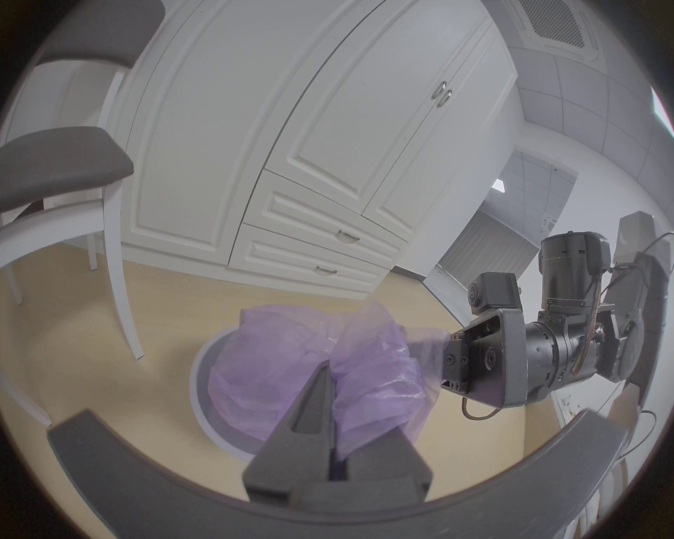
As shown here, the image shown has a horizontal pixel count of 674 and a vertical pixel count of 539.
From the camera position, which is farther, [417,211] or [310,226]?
[417,211]

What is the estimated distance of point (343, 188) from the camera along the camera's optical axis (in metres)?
0.599

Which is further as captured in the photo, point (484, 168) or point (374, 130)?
point (484, 168)

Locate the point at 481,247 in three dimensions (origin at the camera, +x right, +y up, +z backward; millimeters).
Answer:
(4971, 795, -5186)

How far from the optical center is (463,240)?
18.319 ft

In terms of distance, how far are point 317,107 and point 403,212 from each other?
1.827 ft

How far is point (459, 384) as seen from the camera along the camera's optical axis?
9.7 cm

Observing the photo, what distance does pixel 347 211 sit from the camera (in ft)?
2.170

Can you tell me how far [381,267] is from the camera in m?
0.963

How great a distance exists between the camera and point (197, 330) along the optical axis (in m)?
0.433

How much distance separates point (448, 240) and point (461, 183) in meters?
0.801

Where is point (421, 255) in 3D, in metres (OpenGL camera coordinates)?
(1.047, 0.181, -2.103)

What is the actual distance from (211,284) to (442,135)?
1097mm

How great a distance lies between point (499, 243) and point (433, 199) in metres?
6.298

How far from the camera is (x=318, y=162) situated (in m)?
0.508

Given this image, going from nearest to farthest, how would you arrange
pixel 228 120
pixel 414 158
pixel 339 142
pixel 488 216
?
pixel 228 120 → pixel 339 142 → pixel 414 158 → pixel 488 216

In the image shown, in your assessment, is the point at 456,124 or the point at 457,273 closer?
the point at 456,124

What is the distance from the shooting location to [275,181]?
0.493 metres

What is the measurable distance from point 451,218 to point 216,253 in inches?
90.94

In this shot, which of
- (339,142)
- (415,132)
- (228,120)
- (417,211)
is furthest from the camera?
(417,211)

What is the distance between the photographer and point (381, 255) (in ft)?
2.963

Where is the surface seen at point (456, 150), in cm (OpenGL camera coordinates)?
(56.0, 55.9, -65.4)

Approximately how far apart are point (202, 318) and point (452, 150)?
3.875 ft
